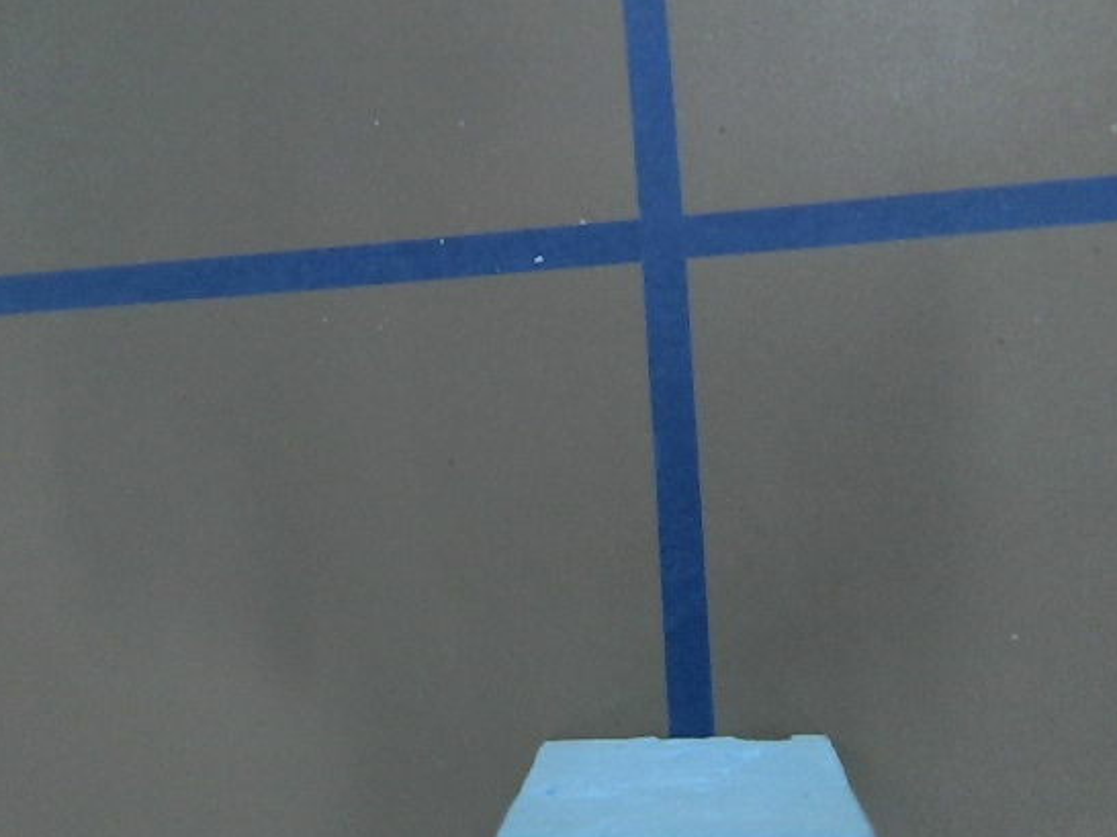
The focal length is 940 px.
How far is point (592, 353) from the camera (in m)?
0.22
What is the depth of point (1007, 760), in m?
0.20
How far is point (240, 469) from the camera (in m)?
0.23
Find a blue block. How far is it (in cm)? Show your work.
Position in the image: (712, 813)
Endpoints: (508, 815), (864, 815)
Size in the image = 864 - 508 = 356 px
Real size ≈ 5.8 cm
Distance from the camera = focal length * real size / size in the image = 940 * 5.8 / 356 = 15.3 cm
